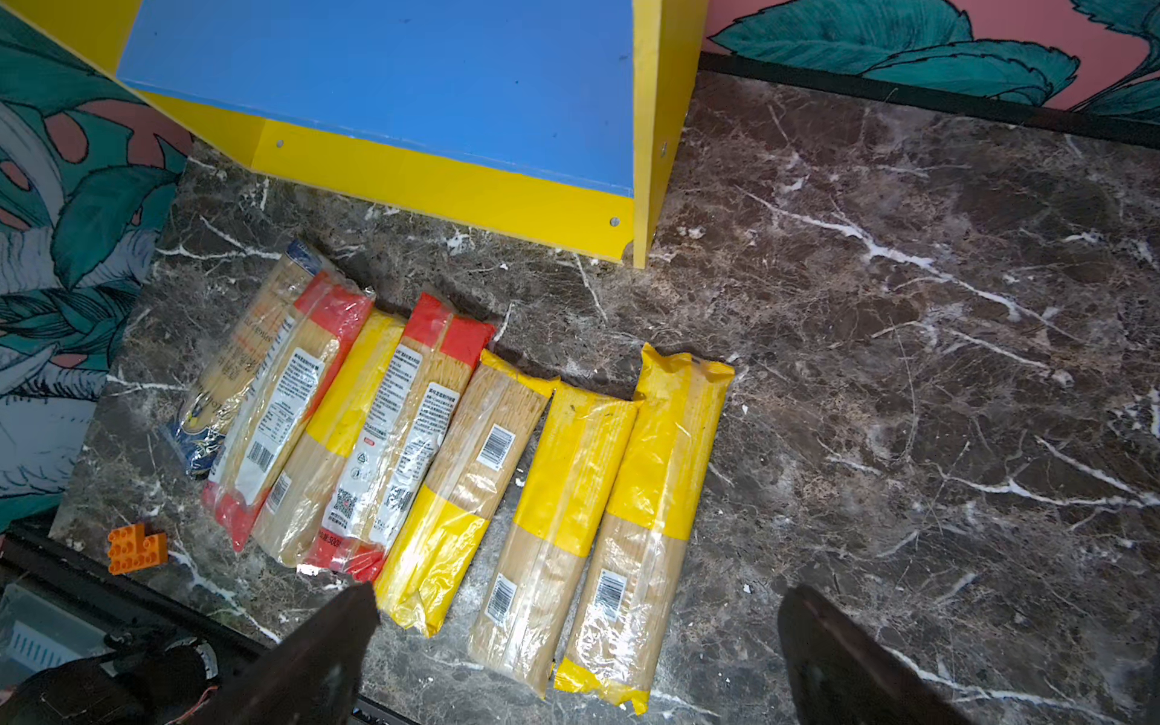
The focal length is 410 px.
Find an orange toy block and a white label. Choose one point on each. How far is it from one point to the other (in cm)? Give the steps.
Orange toy block: pixel (135, 550), depth ≈ 45.9 cm
White label: pixel (299, 379), depth ≈ 41.9 cm
Gap in the image plane ≈ 28.0 cm
Depth gap = 45.9 - 41.9 = 4.0 cm
Distance = √(gap in the image plane² + depth gap²) = √(28.0² + 4.0²) = 28.3 cm
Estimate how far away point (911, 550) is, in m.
0.370
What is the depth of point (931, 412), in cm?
38.0
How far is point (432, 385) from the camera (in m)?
0.409
